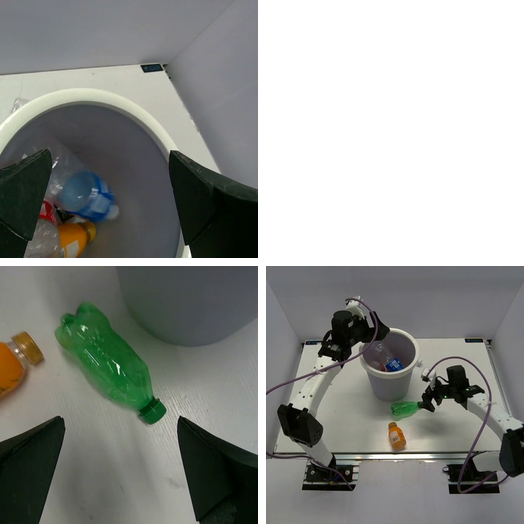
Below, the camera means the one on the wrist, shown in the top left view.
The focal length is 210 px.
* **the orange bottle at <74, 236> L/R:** left
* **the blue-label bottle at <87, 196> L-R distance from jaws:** left: 0.04 metres
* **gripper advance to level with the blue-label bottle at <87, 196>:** 0.05 metres
